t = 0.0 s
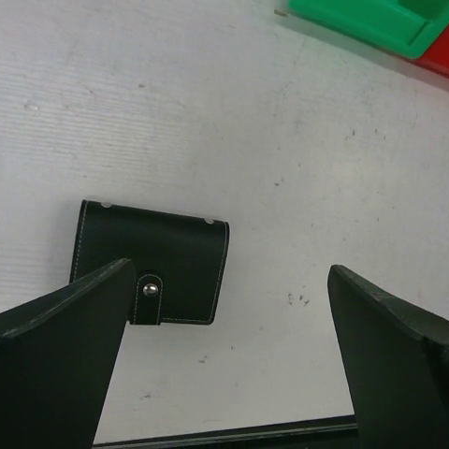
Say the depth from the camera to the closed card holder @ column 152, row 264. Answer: around 251 millimetres
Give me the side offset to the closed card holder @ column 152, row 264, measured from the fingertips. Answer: left by 57 millimetres
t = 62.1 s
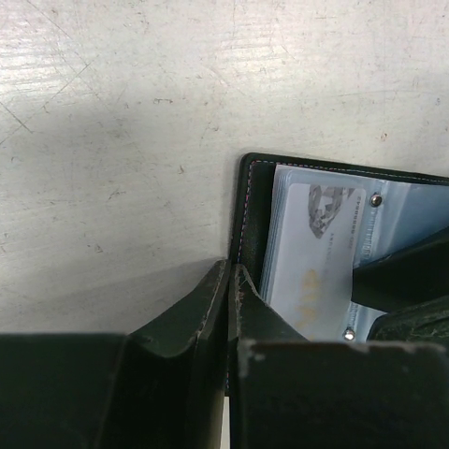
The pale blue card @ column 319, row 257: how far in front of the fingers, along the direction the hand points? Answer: around 11 millimetres
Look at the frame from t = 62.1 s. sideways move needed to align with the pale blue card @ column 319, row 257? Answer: right by 39 millimetres
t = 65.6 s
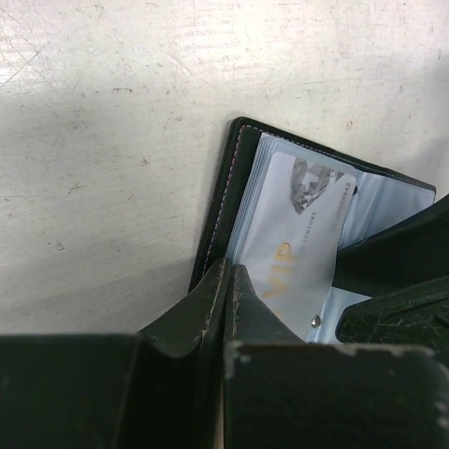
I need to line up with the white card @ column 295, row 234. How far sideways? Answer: right by 28 millimetres
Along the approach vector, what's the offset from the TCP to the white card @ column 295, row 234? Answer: around 22 millimetres
